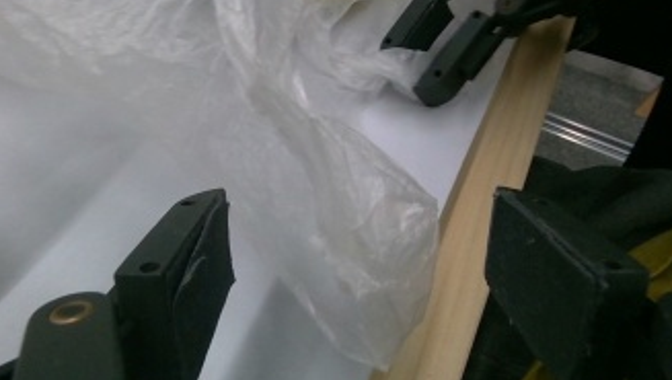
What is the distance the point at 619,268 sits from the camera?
6.8cm

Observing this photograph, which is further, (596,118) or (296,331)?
(596,118)

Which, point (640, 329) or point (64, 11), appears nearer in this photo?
point (640, 329)

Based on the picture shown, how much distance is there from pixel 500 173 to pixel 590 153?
1249 mm

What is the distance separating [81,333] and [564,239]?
3.02 inches

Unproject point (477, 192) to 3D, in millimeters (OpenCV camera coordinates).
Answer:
(60, 1, 191)

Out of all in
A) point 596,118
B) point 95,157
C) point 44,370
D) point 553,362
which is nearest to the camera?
point 44,370

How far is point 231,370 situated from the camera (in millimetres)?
122

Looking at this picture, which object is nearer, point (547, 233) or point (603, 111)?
point (547, 233)

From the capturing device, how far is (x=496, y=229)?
0.327 ft

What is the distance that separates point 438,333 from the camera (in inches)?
5.94

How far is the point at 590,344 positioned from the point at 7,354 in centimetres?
13.6

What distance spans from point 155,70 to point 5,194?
0.067m

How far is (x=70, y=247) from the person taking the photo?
0.443ft

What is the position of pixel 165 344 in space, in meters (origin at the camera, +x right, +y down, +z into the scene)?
(-0.026, 0.023, 0.065)

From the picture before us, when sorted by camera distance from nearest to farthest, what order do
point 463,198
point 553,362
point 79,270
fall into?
1. point 553,362
2. point 79,270
3. point 463,198

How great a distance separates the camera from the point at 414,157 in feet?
0.596

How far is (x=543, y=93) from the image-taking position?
246mm

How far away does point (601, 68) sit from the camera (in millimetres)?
1498

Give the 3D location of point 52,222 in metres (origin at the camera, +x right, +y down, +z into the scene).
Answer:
(-0.092, 0.011, 0.139)

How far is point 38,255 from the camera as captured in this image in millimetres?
131

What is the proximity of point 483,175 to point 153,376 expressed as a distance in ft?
0.542

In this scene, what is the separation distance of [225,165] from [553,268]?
10.2cm
